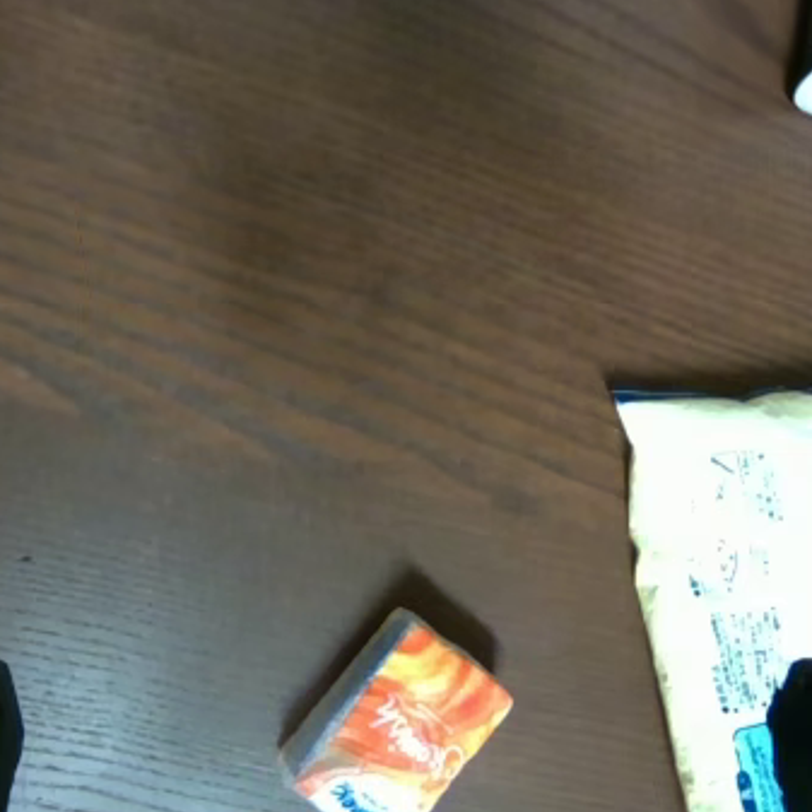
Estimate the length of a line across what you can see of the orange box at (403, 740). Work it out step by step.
Physical span ≈ 5.4 cm
Edge pixels: (333, 684), (451, 779)
Apparent span = sqrt((451 - 333)^2 + (779 - 684)^2) = 151 px
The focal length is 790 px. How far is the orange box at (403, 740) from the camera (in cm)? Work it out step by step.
Depth = focal length * physical span / apparent span = 790 * 5.4 / 151 = 28.3 cm
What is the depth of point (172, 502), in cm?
29.0
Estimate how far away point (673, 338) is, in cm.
32.9
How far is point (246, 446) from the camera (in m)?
0.296
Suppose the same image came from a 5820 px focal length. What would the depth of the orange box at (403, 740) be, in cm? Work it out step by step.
Depth = focal length * physical span / apparent span = 5820 * 5.4 / 151 = 208.1 cm
